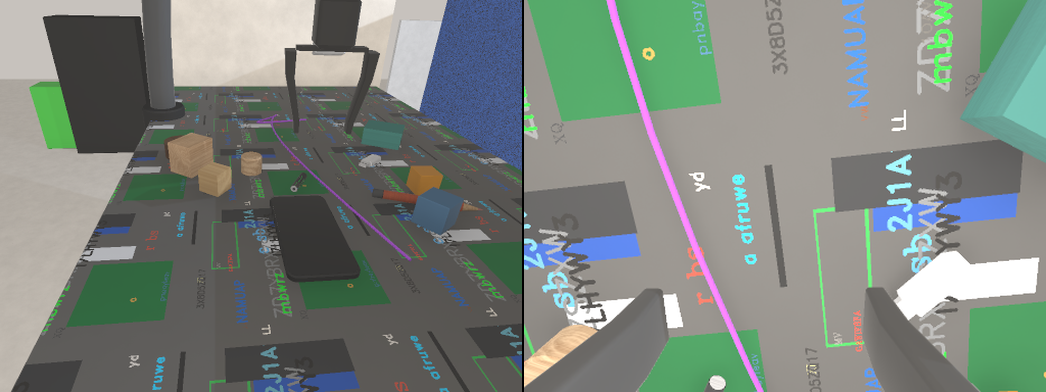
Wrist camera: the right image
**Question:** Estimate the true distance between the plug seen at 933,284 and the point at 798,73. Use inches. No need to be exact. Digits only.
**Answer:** 5

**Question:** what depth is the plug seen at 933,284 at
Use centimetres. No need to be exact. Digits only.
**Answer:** 15

